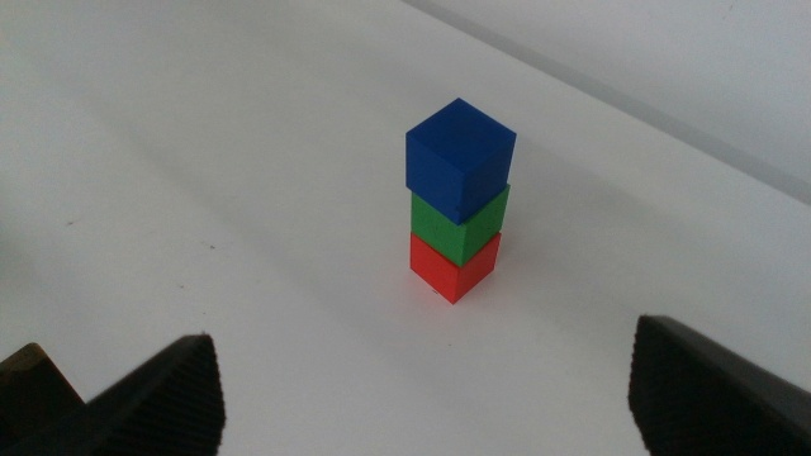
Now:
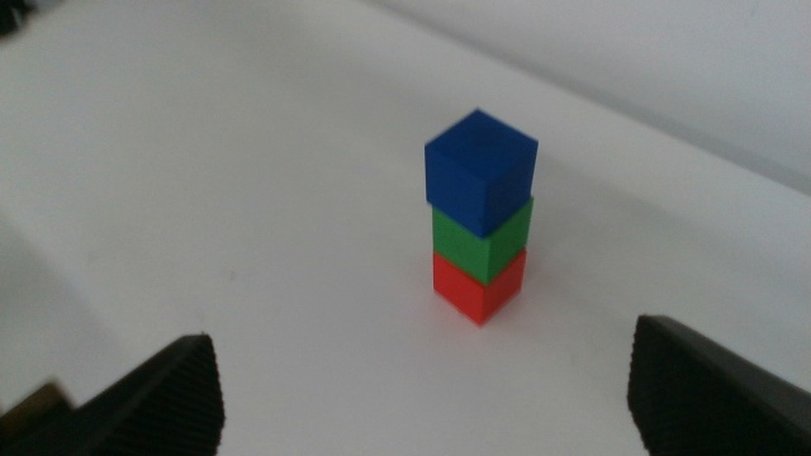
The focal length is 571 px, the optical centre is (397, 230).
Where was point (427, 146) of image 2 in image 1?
[408, 133]
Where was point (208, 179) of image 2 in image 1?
[189, 146]
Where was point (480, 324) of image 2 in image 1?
[453, 302]
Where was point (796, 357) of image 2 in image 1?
[746, 344]
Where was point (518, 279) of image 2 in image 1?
[491, 260]
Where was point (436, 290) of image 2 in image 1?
[412, 268]
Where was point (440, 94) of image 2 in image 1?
[424, 69]
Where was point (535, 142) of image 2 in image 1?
[513, 134]
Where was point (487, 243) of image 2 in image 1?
[463, 229]
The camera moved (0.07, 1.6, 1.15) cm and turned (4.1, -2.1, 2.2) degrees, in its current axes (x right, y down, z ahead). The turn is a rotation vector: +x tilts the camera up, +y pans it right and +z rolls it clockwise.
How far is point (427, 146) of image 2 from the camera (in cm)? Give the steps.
Match in image 1: (408, 133)
Lens distortion: small
Corrected for the turn = (408, 133) rotated by (-4.1, 2.1, -2.2) degrees = (426, 174)
Parallax in y = 174 − 146 = 28 px
Pixels from centre = 174 − 230 = -56 px
Depth = (focal length × move down − pixels from centre × move ahead) ÷ parallax = (571 × 1.6 − (-56) × 1.15) ÷ 28 = (913.6 − (-64.4)) ÷ 28 = 978 ÷ 28 = 34.9 cm
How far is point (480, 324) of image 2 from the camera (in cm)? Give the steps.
Match in image 1: (453, 302)
Lens distortion: small
Corrected for the turn = (453, 302) rotated by (-4.1, 2.1, -2.2) degrees = (479, 342)
Parallax in y = 342 − 324 = 18 px
Pixels from centre = 342 − 230 = 112 px
Depth = (focal length × move down − pixels from centre × move ahead) ÷ parallax = (571 × 1.6 − 112 × 1.15) ÷ 18 = (913.6 − 128.8) ÷ 18 = 784.8 ÷ 18 = 43.6 cm
